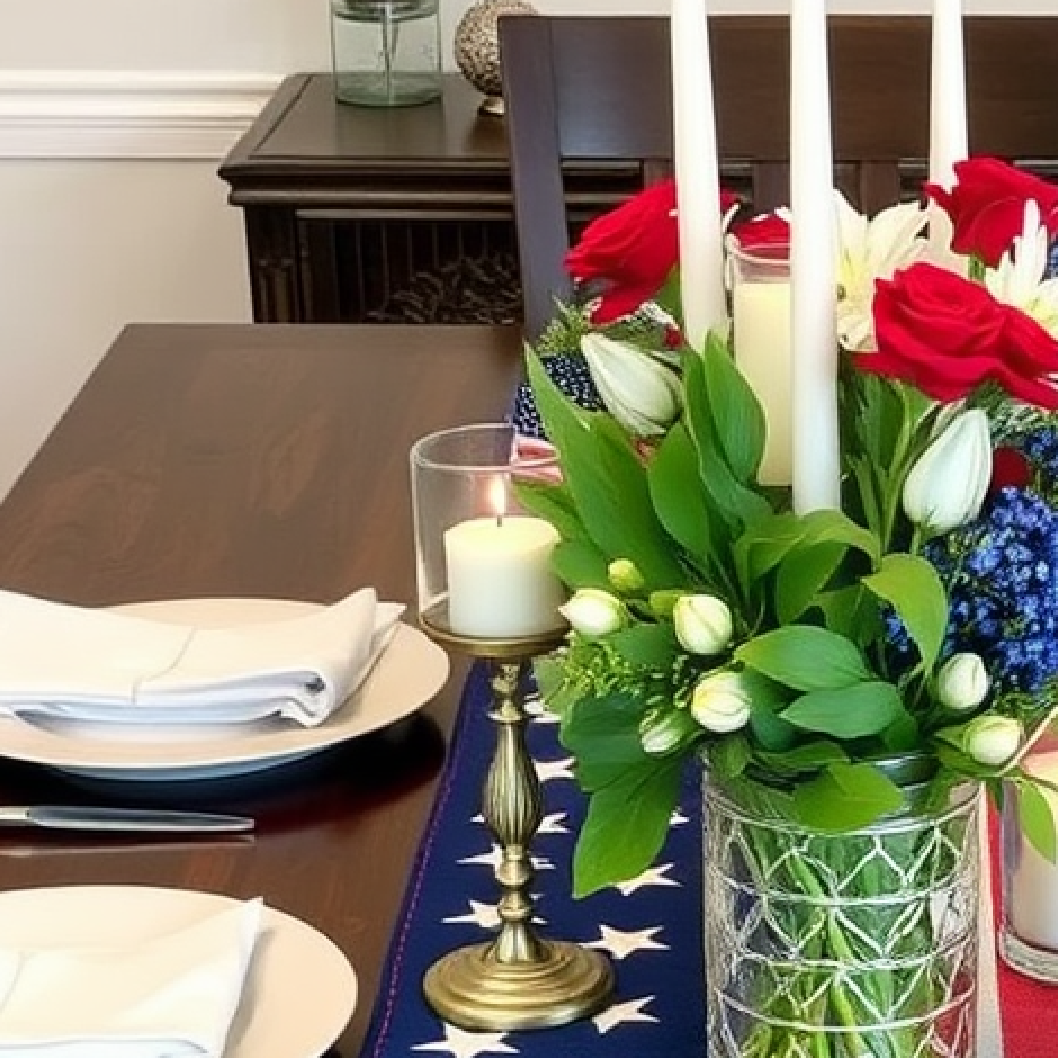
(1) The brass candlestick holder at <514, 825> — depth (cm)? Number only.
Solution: 209.6
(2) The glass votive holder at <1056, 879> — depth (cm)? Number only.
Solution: 215.0
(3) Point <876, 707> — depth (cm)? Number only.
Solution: 186.2
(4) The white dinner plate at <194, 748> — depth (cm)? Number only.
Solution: 235.4
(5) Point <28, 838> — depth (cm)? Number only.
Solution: 230.0
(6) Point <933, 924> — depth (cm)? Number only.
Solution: 196.4
